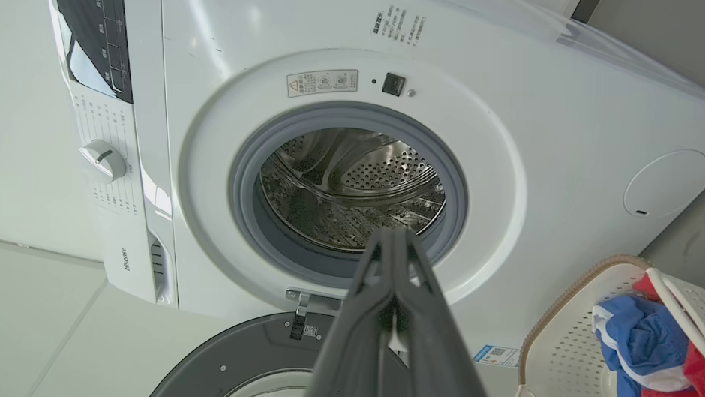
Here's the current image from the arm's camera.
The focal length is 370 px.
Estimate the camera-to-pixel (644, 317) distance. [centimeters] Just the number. 39.8
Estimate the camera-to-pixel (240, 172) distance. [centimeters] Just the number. 51.3
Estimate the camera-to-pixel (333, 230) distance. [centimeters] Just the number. 89.7
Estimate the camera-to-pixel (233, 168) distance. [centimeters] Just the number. 51.1
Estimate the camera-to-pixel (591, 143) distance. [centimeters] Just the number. 42.9
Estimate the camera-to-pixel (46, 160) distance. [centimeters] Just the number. 122.5
